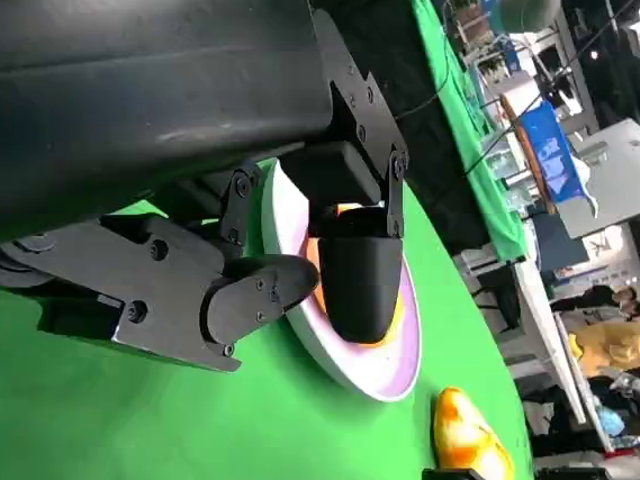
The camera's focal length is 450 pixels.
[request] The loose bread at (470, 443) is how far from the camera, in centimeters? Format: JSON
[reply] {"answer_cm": 36.0}
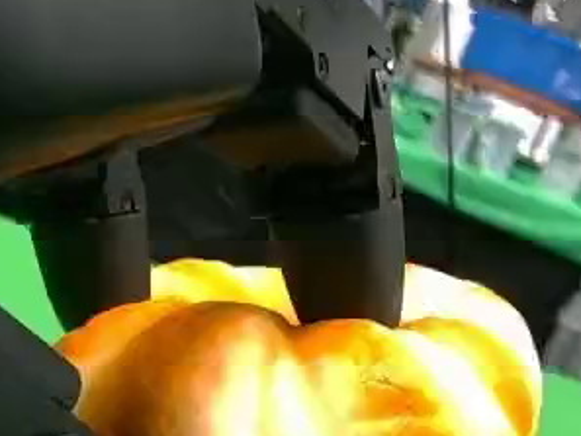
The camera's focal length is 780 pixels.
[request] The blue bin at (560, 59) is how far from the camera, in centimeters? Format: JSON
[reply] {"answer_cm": 97.3}
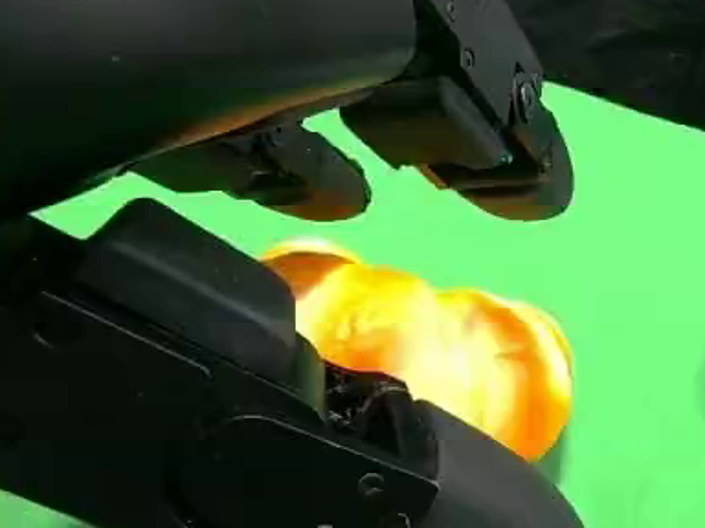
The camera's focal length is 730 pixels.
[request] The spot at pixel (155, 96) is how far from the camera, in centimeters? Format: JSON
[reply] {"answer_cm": 6.5}
